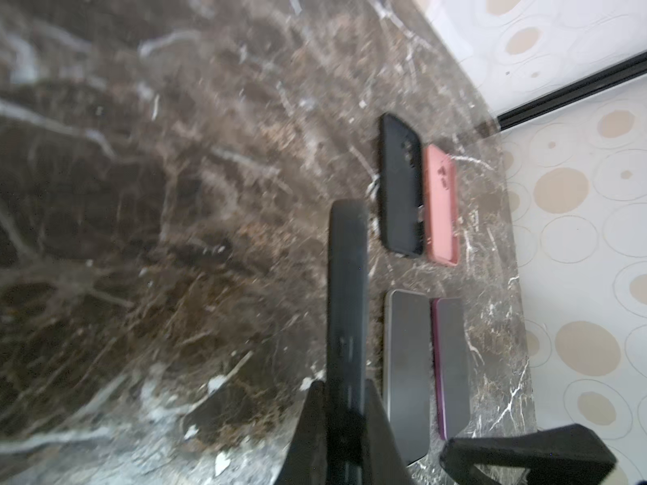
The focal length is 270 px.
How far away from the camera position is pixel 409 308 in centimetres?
27.1

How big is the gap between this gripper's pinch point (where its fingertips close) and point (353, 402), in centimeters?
2.7

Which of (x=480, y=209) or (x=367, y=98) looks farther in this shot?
(x=480, y=209)

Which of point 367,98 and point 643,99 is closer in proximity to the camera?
point 367,98

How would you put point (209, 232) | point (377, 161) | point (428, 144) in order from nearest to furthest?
point (209, 232) → point (377, 161) → point (428, 144)

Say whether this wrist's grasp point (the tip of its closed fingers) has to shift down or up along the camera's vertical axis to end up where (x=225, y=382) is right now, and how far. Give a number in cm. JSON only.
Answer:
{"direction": "down", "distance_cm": 2.3}

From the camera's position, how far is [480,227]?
47.1cm

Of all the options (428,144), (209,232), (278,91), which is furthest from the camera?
(428,144)

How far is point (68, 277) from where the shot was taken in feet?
0.405

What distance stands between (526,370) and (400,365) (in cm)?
47.2

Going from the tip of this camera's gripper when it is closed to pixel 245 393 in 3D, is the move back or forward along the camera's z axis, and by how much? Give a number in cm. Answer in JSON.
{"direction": "forward", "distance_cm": 7.1}

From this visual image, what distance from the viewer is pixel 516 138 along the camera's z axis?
70.2 cm

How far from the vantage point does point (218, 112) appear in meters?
0.178

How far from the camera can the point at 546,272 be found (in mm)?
614

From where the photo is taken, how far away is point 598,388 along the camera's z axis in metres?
0.524

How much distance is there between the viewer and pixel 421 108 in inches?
14.90

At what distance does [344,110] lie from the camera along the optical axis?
10.34 inches

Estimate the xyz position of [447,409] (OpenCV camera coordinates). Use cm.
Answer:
(14.1, 17.6, 29.9)

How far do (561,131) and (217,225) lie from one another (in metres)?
0.832

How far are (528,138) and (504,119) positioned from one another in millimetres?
78

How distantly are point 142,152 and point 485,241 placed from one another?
0.517m

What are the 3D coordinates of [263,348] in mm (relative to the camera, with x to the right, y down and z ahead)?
(-37, 63, 176)

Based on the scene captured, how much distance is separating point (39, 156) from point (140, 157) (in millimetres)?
36

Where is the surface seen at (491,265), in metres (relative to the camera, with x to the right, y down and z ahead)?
(0.308, 0.040, 0.479)

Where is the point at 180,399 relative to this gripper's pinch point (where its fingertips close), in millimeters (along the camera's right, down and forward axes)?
(-77, 24, 49)

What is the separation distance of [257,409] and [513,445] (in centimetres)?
13.9
